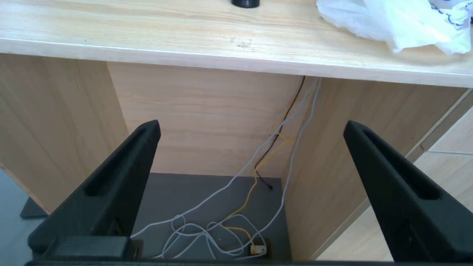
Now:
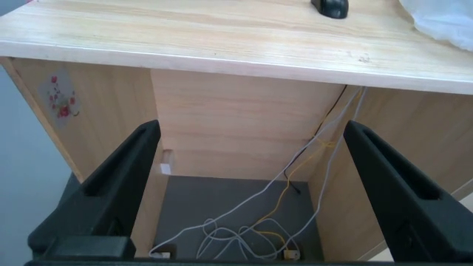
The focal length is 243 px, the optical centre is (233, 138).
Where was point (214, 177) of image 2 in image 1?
[186, 174]
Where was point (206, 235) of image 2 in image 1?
[174, 230]
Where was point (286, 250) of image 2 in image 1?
[252, 245]
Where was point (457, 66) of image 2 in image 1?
[347, 52]
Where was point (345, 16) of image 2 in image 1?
[256, 5]
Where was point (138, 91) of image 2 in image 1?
[89, 86]
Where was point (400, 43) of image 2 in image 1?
[298, 30]
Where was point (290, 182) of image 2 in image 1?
[261, 178]
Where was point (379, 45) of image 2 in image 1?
[274, 32]
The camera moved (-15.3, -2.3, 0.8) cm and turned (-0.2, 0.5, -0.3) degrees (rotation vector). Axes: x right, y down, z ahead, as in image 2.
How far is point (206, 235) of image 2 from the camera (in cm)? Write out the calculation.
Match in image 1: (174, 230)
Lens distortion: small
Without the rotation = (174, 230) rotated by (0.2, -0.5, 0.3) degrees = (171, 229)
Disparity in x = 171 - 206 = -35 px
Pixels from centre = 171 - 233 = -62 px
Depth = (focal length * move right - pixels from centre * move ahead) / disparity = (243 * (-15.3) - (-62) * 0.8) / (-35) = (-3717.9 - (-49.6)) / (-35) = -3668.3 / (-35) = 104.8 cm
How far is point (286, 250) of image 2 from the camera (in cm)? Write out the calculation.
Match in image 1: (252, 245)
Lens distortion: small
Without the rotation = (252, 245) rotated by (0.2, -0.5, 0.3) degrees = (249, 244)
Disparity in x = 249 - 286 = -37 px
Pixels from centre = 249 - 233 = 16 px
Depth = (focal length * move right - pixels from centre * move ahead) / disparity = (243 * (-15.3) - 16 * 0.8) / (-37) = (-3717.9 - 12.8) / (-37) = -3730.7 / (-37) = 100.8 cm
